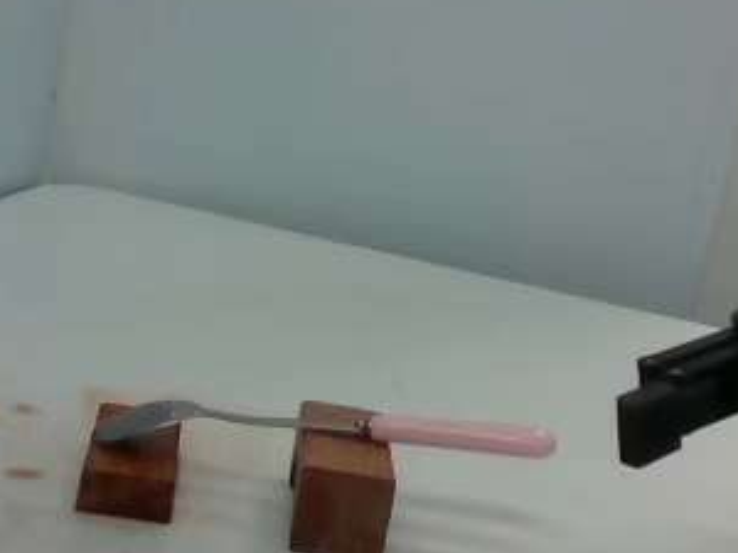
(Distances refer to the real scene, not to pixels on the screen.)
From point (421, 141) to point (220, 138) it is 12.1 centimetres.
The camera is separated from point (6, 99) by 83.5 centimetres.
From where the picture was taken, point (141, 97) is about 89.8 centimetres away.
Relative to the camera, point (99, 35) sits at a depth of 89.4 centimetres.
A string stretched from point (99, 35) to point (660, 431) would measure 58.6 centimetres.
